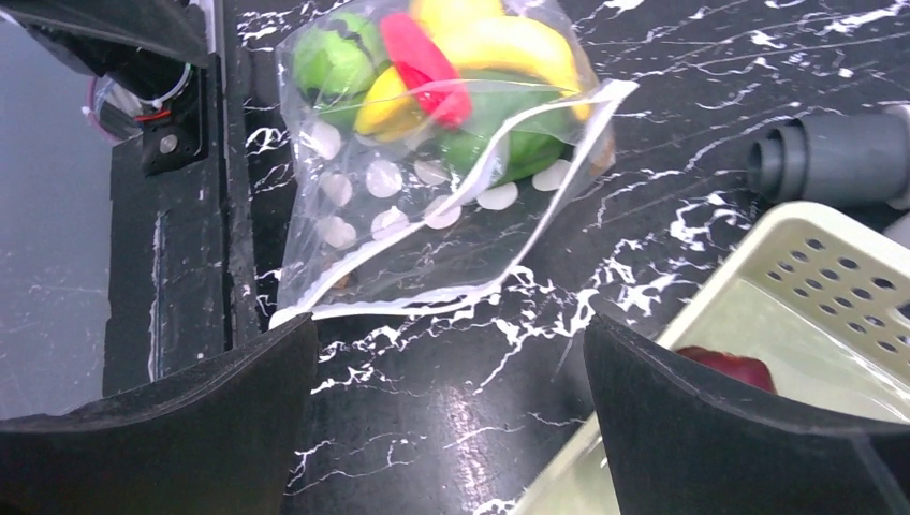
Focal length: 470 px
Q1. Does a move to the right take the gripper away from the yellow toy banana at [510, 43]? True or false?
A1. false

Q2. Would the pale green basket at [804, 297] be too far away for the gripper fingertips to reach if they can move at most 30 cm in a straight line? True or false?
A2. false

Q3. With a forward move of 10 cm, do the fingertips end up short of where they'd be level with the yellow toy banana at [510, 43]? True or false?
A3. true

